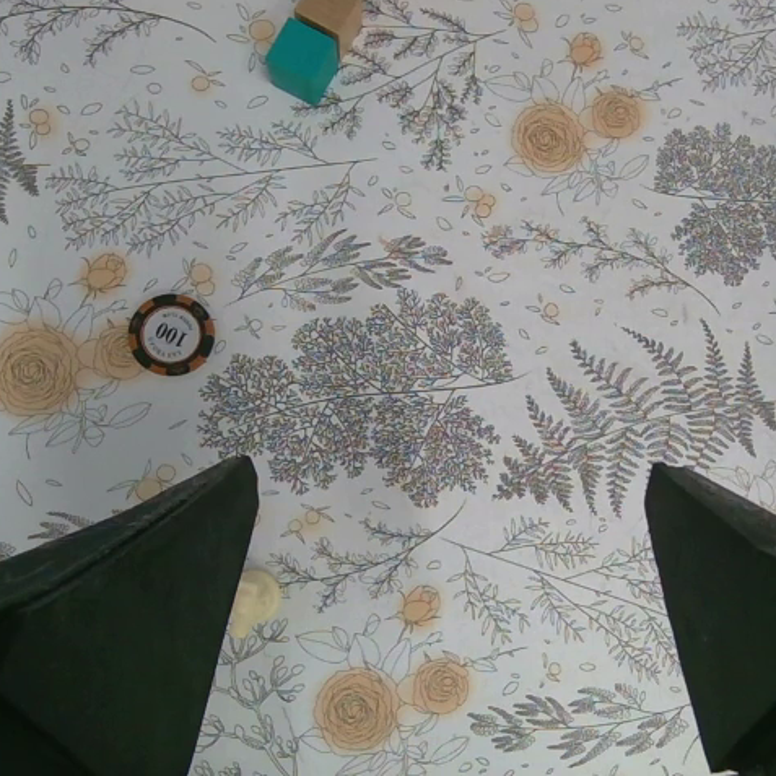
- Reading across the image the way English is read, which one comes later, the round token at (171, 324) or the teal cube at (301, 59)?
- The teal cube.
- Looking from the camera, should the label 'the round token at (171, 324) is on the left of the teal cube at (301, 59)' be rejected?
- No.
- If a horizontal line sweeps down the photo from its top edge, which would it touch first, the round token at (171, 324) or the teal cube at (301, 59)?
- The teal cube.
